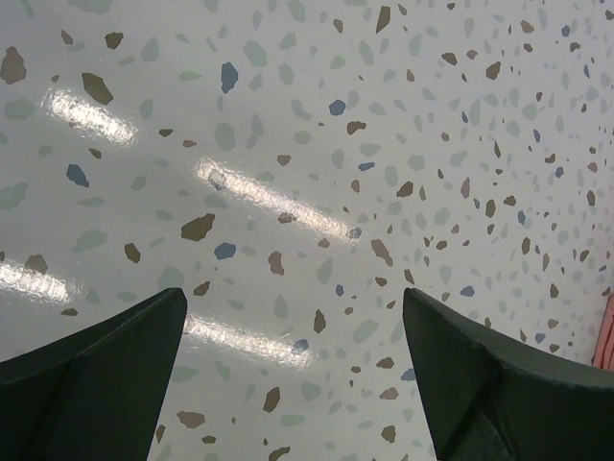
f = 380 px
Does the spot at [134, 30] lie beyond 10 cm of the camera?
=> yes
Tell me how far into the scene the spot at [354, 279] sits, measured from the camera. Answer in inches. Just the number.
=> 12.6
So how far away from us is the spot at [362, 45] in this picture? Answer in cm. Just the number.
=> 30.8
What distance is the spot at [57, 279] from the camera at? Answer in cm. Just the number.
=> 22.9
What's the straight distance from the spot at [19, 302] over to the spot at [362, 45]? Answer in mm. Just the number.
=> 305
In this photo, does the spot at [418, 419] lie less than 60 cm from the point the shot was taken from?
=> yes
